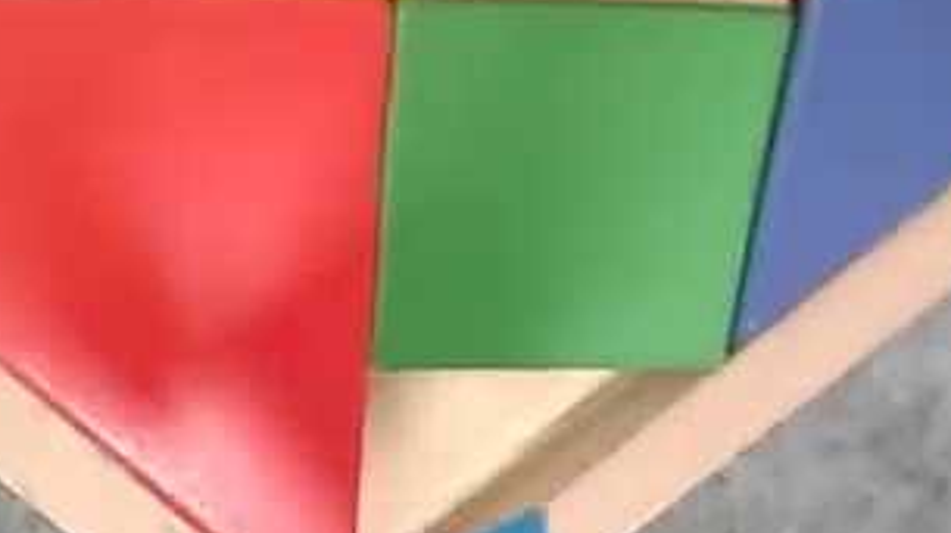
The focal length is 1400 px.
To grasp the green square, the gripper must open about 3.5 cm.
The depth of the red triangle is 12.9 cm.
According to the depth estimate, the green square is 13.0 cm from the camera.
